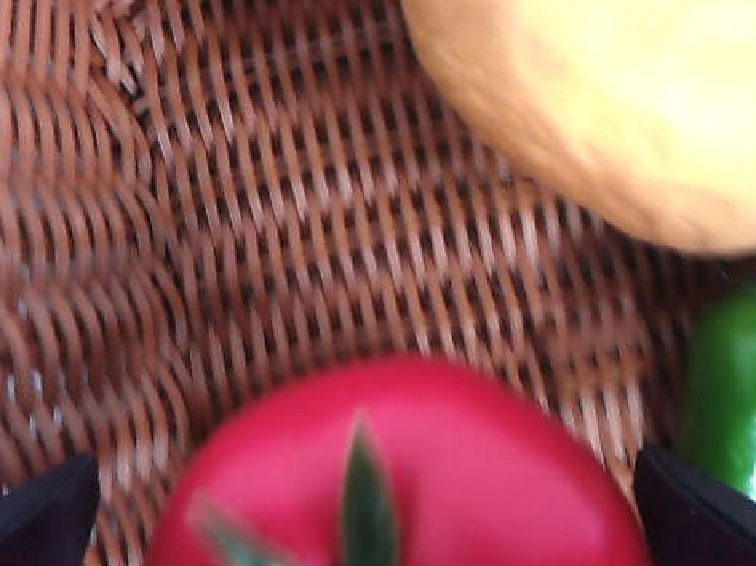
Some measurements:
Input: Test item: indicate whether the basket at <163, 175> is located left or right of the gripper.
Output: left
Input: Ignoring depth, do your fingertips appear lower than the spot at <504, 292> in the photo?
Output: yes
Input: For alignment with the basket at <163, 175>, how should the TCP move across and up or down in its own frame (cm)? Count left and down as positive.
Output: (5.0, -3.7)
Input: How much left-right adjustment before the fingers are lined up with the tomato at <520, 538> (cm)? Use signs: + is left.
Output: -1.9
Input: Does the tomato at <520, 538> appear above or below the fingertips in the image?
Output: below
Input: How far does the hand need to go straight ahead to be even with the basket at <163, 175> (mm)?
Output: 67
